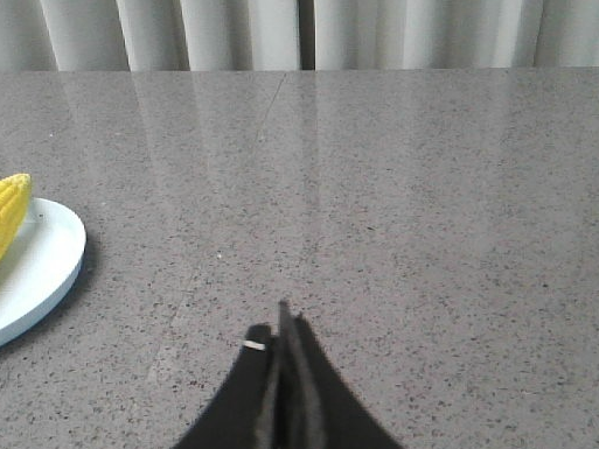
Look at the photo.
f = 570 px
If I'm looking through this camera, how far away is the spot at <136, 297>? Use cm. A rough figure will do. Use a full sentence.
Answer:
From the lens, the spot at <136, 297> is about 39 centimetres away.
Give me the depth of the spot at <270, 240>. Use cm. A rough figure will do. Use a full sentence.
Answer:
The spot at <270, 240> is at a depth of 44 centimetres.
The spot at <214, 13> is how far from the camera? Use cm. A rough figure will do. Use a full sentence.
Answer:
The camera is separated from the spot at <214, 13> by 75 centimetres.
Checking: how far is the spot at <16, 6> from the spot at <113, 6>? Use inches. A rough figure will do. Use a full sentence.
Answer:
Taking depth into account, the spot at <16, 6> and the spot at <113, 6> are 6 inches apart.
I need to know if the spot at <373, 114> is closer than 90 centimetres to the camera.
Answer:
yes
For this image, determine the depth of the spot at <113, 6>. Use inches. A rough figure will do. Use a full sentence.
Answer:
The estimated depth of the spot at <113, 6> from the camera is 30 inches.
